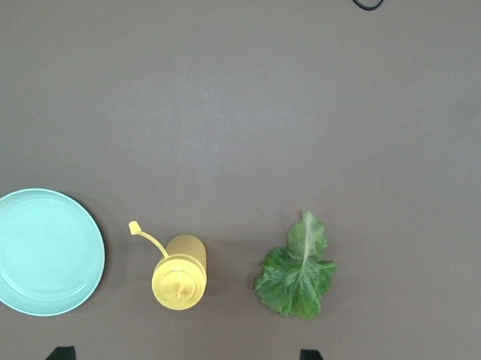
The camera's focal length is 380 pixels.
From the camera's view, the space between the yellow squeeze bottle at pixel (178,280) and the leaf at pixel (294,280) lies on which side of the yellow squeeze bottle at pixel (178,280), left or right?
right

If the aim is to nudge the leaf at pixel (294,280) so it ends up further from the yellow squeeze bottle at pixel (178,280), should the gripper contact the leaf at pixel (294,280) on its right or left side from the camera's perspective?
left

